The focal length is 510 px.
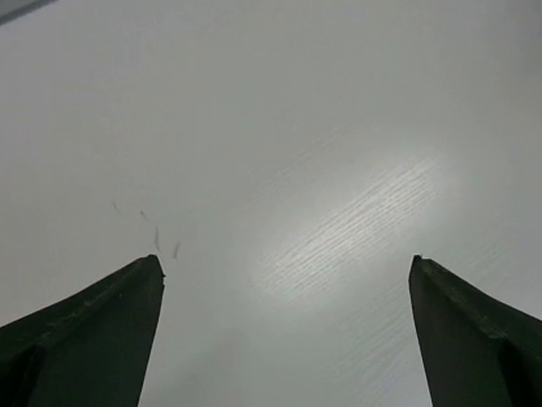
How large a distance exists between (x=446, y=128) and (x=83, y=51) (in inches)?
12.44

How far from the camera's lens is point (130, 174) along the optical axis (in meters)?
0.41

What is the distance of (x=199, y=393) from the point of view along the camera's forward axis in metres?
0.38

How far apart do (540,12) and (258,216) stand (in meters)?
0.36

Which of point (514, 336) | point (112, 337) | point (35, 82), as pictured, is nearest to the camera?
point (514, 336)

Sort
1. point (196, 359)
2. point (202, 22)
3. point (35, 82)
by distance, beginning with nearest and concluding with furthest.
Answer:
point (196, 359) < point (35, 82) < point (202, 22)

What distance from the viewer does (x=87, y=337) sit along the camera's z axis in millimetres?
102

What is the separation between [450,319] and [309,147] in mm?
333

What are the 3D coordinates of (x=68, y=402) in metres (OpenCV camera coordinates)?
(-0.037, 0.036, 0.094)

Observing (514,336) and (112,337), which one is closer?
(514,336)

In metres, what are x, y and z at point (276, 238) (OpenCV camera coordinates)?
(0.005, 0.028, 0.408)

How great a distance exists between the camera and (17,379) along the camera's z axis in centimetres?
7.9

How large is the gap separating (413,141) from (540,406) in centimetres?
39.7

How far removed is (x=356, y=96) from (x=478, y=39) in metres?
0.14

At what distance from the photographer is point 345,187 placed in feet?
1.39

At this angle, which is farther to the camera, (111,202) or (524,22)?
(524,22)

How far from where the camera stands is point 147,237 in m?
0.40

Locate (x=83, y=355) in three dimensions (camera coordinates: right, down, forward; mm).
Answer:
(-36, 30, 101)

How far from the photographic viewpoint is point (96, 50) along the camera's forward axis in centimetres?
42.6

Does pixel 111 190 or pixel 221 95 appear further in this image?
pixel 221 95

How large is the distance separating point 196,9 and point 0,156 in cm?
19.8

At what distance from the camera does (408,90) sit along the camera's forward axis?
0.45 metres

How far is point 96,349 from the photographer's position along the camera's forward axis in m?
0.11
